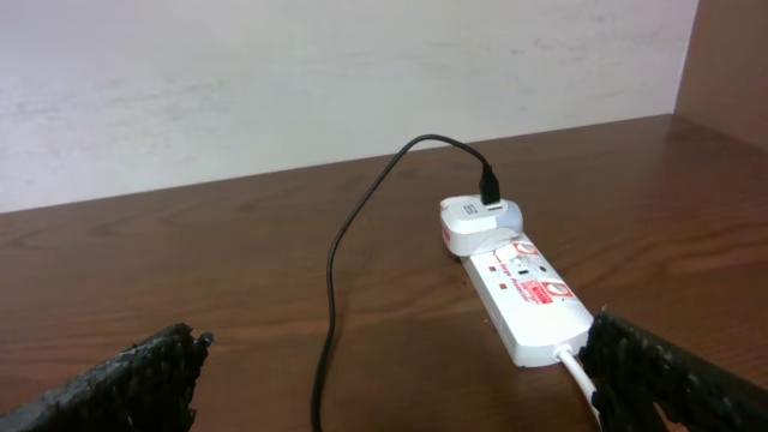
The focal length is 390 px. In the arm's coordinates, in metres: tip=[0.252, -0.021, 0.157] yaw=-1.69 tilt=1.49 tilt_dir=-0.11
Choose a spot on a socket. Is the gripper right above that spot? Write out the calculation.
Socket: at (522, 294)
Where the gripper would land: below the picture
Error right in the picture ≈ 0.093 m
Error up in the picture ≈ 0.166 m
Picture right, in the arm's axes = (cos(yaw), sin(yaw)) = (cos(-1.69), sin(-1.69)) = (-0.119, -0.993)
Picture up, in the arm's axes = (-sin(yaw), cos(yaw)) = (0.993, -0.119)
Move = error right · picture right + error up · picture up = 0.093 · (-0.119, -0.993) + 0.166 · (0.993, -0.119) = (0.154, -0.112) m
Target = tip + move = (0.252, -0.021) + (0.154, -0.112) = (0.406, -0.133) m
Distance to move = √(0.154² + (-0.112)²) = 0.190 m
Lined up (within 0.02 m)? 0.190 ≥ 0.02, so no
